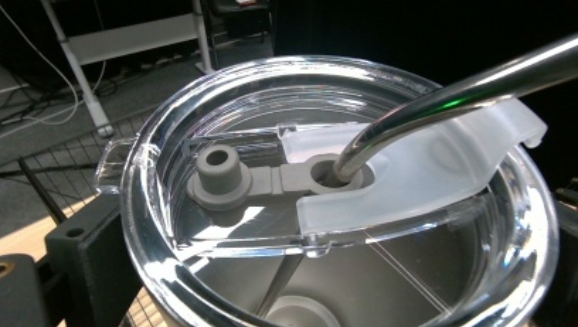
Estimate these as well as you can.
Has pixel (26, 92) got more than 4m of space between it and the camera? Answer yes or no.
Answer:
No
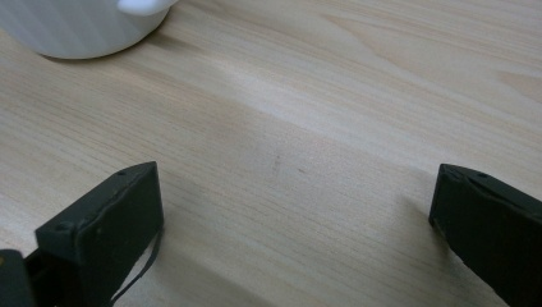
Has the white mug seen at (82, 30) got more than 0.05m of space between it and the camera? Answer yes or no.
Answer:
Yes
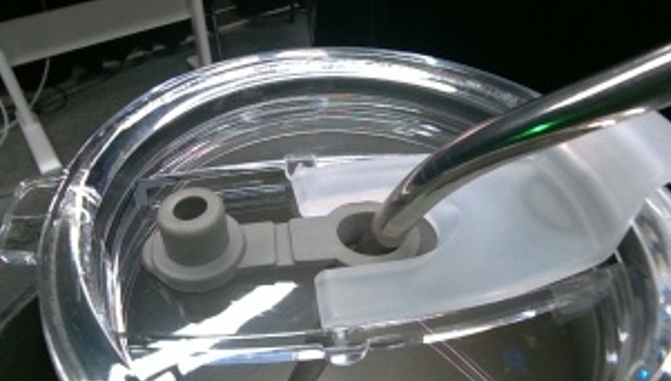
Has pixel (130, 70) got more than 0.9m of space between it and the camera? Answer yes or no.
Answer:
Yes
